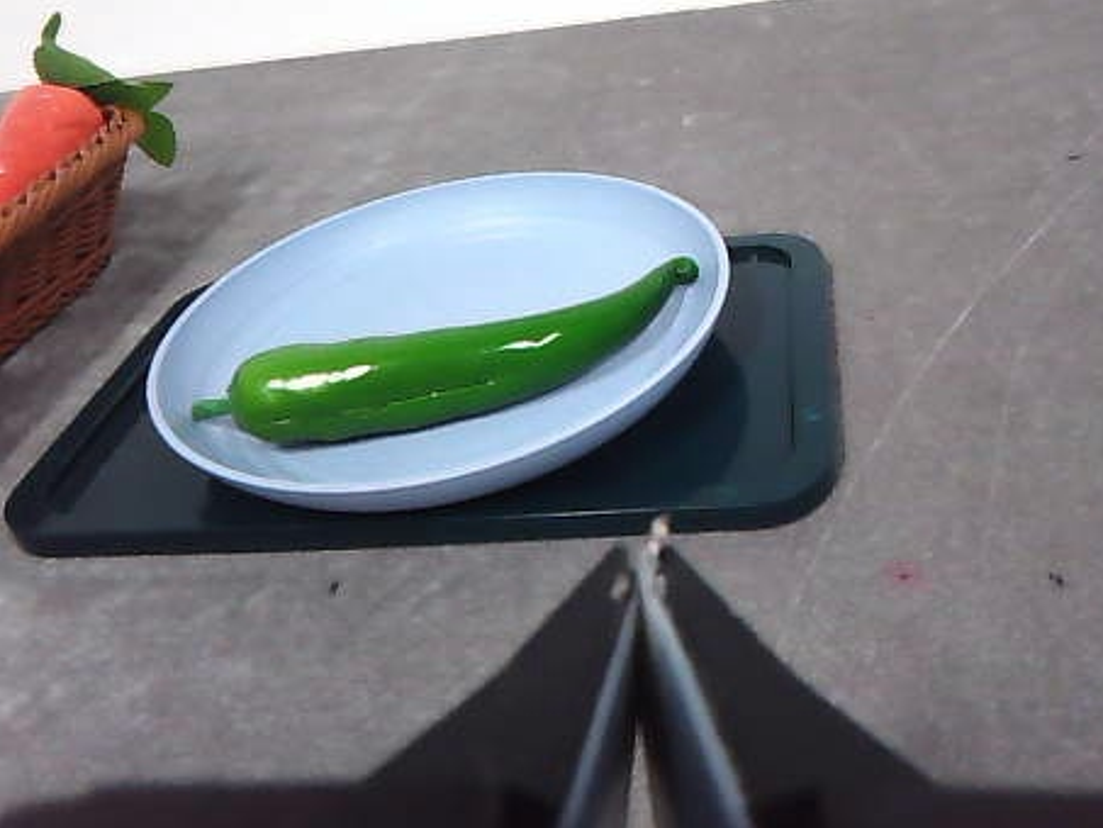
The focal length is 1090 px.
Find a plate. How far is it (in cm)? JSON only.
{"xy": [493, 244], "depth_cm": 45.3}
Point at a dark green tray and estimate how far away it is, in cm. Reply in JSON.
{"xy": [743, 444], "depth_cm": 33.5}
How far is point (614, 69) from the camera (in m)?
0.66
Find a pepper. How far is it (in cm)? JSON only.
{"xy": [332, 390], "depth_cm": 34.6}
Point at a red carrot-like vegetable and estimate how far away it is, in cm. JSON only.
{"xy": [49, 120], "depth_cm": 48.3}
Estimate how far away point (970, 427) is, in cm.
33.0
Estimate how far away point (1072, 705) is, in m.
0.25
